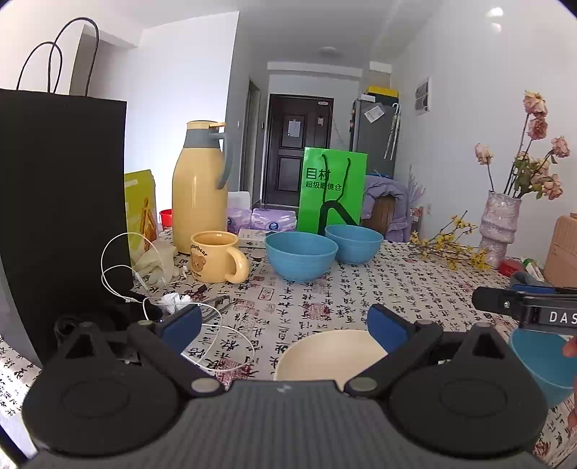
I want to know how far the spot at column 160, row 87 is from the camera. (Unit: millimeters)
The spot at column 160, row 87 appears at a camera distance of 2471 mm.

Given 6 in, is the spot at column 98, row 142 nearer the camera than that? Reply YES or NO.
NO

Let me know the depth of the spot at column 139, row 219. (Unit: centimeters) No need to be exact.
The spot at column 139, row 219 has a depth from the camera of 49 cm.

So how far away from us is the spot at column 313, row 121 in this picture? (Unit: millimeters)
The spot at column 313, row 121 sits 4485 mm from the camera.

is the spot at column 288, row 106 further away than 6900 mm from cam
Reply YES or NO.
NO

